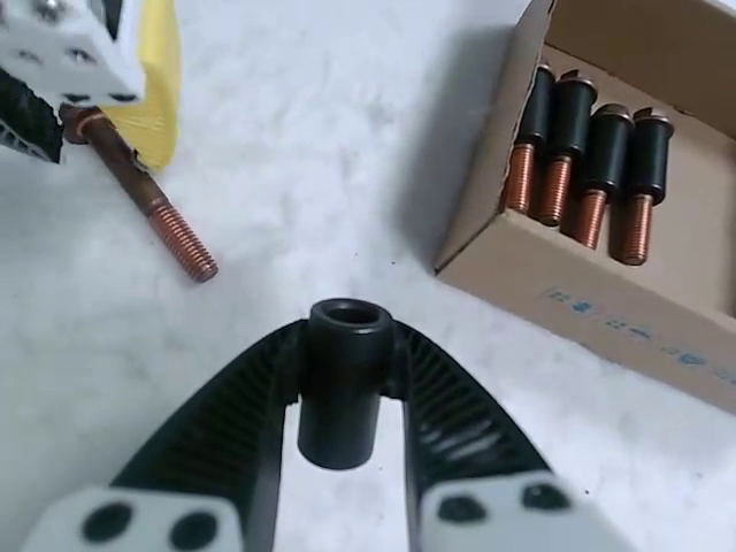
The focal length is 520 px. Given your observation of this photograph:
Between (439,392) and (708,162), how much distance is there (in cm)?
22.1

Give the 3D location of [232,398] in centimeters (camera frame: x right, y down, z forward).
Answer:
(-2.9, 2.4, 10.3)

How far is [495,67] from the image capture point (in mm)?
248

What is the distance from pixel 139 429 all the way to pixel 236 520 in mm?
95

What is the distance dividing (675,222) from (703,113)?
0.206ft

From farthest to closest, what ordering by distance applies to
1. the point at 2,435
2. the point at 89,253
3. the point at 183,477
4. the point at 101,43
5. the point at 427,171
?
1. the point at 427,171
2. the point at 89,253
3. the point at 2,435
4. the point at 101,43
5. the point at 183,477

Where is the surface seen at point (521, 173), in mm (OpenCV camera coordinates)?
(57, -41, 208)

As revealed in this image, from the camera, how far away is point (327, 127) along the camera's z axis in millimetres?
212

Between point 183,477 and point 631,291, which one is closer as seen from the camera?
point 183,477

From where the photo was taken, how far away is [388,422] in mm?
172

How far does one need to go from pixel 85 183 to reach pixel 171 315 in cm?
5.8

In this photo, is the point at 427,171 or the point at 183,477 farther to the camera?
the point at 427,171

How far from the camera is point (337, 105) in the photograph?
0.218 m

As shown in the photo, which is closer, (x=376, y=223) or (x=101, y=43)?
(x=101, y=43)

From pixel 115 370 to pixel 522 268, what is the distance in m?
0.131

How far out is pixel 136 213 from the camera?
7.10 inches

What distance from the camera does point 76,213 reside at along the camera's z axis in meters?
0.176

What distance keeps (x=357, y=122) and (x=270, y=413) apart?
0.487 ft

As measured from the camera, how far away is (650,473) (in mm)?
185

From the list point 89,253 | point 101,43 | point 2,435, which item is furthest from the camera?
point 89,253

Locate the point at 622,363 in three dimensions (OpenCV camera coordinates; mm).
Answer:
(92, 33, 198)

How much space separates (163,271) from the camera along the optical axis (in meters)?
0.174

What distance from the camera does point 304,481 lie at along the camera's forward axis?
0.158 meters
